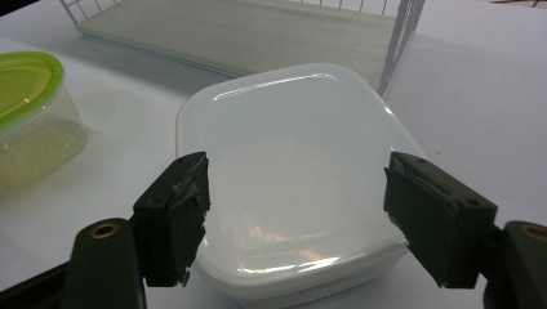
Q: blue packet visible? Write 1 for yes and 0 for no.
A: 0
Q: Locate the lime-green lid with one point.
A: (21, 90)
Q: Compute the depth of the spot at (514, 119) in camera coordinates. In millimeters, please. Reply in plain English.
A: The spot at (514, 119) appears at a camera distance of 223 millimetres.
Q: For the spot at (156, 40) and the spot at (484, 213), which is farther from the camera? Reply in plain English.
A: Comparing the spot at (156, 40) with the spot at (484, 213), the object at greater depth is the spot at (156, 40).
